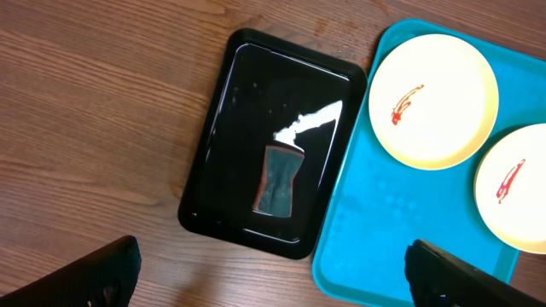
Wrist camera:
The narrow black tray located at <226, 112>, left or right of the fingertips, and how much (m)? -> left 0.066m
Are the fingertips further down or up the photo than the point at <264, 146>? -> down
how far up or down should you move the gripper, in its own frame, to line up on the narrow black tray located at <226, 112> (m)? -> down 0.044m
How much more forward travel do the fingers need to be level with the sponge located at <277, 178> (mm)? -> 270mm
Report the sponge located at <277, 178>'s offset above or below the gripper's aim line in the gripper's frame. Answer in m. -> down 0.134m
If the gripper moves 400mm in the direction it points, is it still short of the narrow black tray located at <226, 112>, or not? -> no
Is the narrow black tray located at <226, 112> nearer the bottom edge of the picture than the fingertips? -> no
